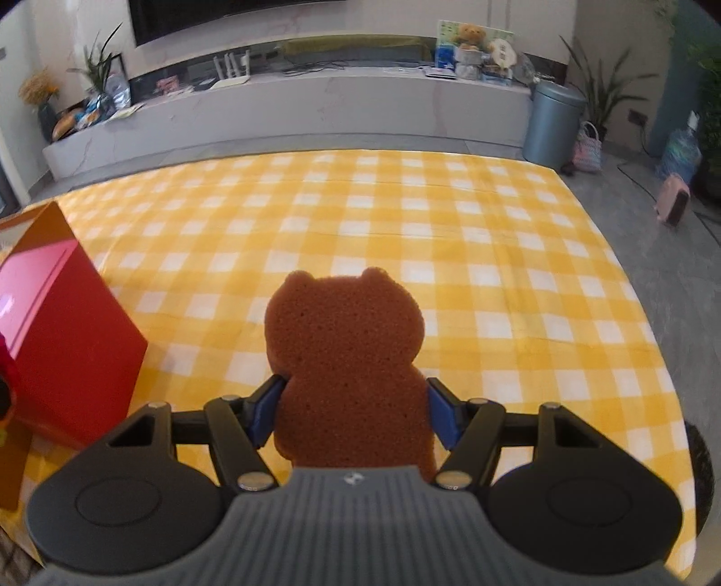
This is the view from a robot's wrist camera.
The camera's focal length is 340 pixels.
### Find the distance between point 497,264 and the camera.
29.3 centimeters

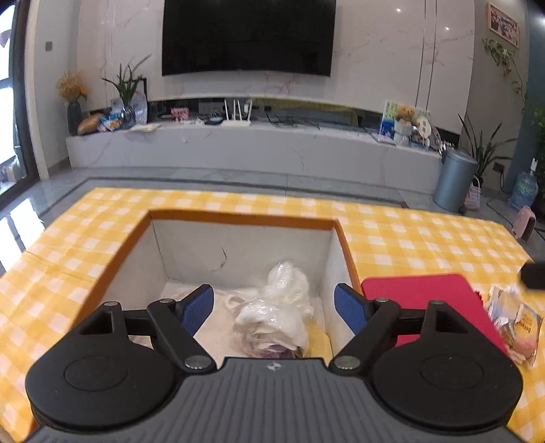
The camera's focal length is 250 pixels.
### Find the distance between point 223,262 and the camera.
30.4 centimeters

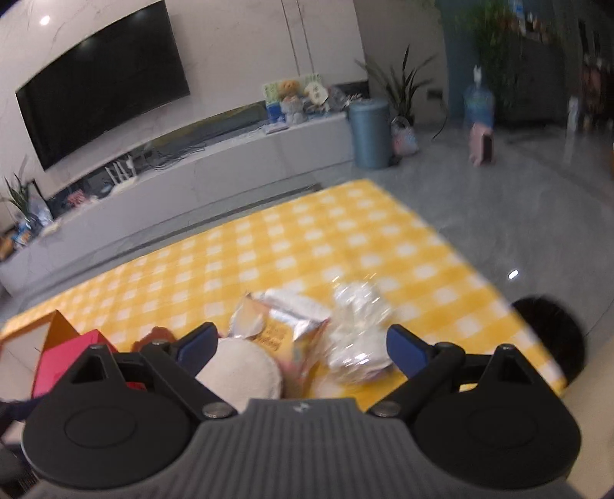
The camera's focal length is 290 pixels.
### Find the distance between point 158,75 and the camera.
125.9 centimeters

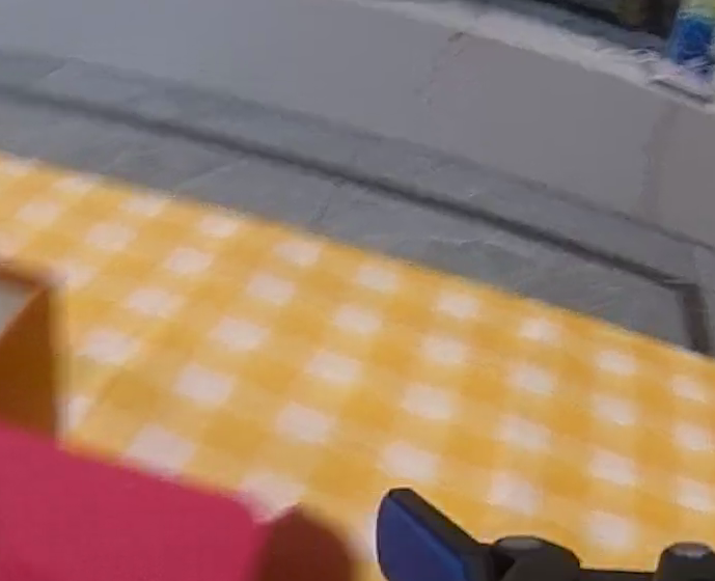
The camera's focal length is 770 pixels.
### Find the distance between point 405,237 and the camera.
141.2 centimeters

